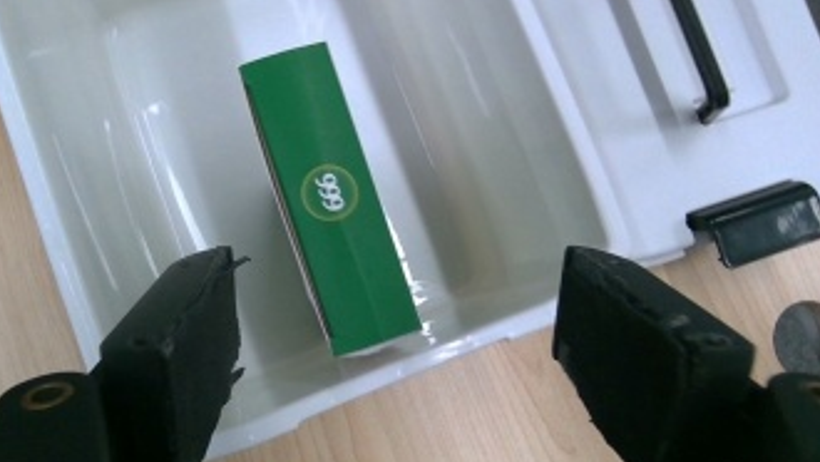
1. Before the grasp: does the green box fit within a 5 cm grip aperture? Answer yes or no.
yes
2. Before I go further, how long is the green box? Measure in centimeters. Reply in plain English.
The estimated length of the green box is 8.9 cm.
